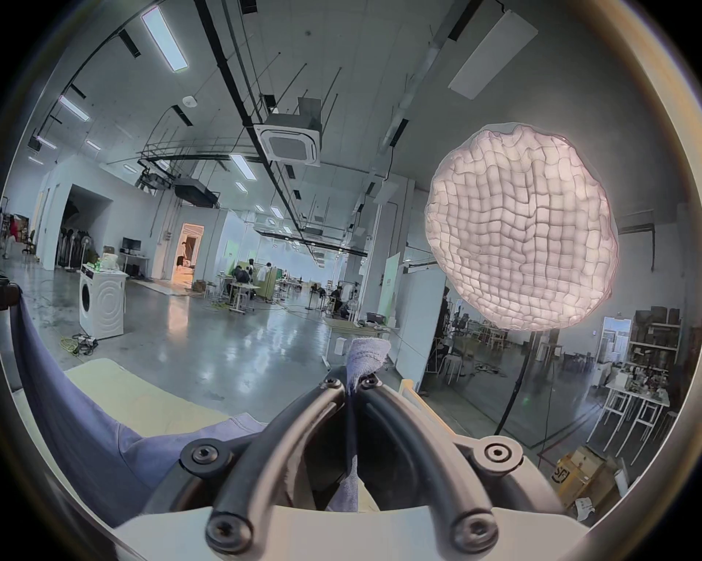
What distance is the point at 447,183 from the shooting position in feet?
2.318

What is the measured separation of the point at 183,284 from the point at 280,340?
5.089 m

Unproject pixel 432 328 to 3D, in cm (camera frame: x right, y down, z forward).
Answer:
(105.2, 62.0, 251.0)

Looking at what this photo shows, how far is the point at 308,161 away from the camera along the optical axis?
317.1 cm

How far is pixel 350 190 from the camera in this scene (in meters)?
7.484

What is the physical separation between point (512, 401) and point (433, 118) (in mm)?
5052

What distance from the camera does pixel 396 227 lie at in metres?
6.258

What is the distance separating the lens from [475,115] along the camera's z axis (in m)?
2.886

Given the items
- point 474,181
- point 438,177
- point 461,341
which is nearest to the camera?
point 474,181

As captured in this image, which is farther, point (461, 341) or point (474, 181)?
point (461, 341)

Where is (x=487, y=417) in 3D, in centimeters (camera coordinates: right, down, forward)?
(190.7, 192.0, 208.2)

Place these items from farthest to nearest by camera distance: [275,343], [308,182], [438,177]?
[308,182]
[275,343]
[438,177]

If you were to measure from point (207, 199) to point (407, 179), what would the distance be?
22.606 feet

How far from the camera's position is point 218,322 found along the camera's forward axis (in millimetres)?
3788

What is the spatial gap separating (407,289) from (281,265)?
5.115 m

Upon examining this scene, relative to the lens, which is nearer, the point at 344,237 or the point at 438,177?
the point at 438,177

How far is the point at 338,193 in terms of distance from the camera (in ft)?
25.661

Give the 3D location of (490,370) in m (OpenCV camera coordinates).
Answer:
(3.408, 2.219, 4.048)

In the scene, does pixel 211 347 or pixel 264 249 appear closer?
pixel 211 347

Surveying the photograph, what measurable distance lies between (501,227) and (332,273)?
719.7 centimetres

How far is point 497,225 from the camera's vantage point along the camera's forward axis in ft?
2.039

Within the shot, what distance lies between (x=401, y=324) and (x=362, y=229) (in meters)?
4.739

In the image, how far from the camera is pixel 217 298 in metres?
5.678
